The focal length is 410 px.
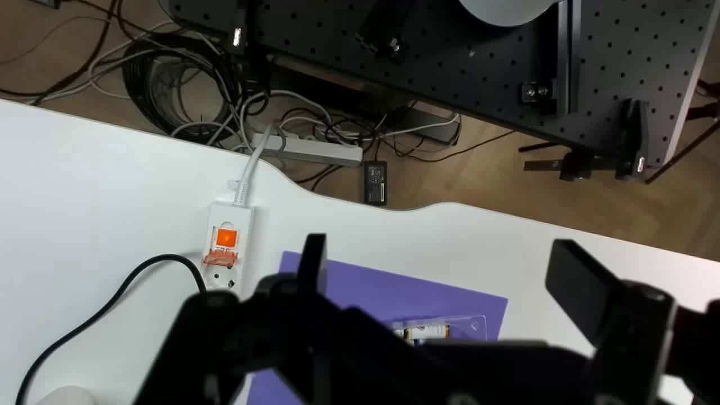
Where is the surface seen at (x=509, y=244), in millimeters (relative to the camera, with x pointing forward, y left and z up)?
(584, -209, -57)

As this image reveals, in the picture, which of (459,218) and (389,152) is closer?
(459,218)

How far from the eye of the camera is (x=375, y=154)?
129.4 centimetres

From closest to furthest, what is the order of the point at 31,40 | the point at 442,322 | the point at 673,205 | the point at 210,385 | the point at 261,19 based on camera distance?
the point at 210,385
the point at 261,19
the point at 442,322
the point at 31,40
the point at 673,205

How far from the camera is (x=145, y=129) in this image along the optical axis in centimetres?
118.2

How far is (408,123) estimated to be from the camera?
4.116 ft

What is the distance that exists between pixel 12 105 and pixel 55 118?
0.046m

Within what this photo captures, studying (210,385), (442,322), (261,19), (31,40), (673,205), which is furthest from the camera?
(673,205)

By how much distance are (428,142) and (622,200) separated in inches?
29.08

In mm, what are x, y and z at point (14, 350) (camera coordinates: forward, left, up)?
(506, 426, -178)

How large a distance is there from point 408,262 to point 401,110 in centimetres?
77.4

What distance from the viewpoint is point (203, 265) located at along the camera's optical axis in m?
0.488

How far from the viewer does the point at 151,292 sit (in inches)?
20.51

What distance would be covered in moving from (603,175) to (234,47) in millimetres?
1372

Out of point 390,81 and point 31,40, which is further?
point 31,40

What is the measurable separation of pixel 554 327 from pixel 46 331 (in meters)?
0.680

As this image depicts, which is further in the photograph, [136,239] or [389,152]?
[389,152]

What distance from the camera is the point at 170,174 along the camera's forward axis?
50.8 cm

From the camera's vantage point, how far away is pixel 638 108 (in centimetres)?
56.3

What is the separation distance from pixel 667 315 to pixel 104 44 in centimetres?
138.3

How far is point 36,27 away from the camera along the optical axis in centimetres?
111.5

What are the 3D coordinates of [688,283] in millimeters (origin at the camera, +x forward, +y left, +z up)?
(637, -503, -121)

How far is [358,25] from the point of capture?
0.507 meters
